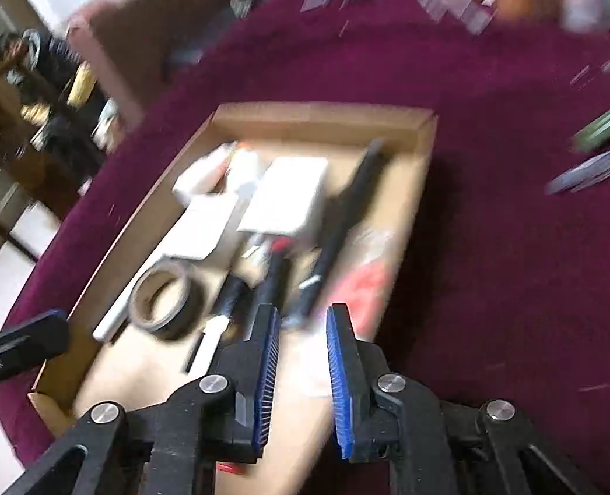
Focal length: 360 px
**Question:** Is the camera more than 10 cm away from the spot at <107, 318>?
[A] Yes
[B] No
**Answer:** A

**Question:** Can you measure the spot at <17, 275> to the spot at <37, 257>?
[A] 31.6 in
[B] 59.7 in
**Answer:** B

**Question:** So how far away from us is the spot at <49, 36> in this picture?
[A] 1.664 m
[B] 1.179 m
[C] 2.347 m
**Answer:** B

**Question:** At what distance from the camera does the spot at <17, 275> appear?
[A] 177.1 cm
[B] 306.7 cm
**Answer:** A

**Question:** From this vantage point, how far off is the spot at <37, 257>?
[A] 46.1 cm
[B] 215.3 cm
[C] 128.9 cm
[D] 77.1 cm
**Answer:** D

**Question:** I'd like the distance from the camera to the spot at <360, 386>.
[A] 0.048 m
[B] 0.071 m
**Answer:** B

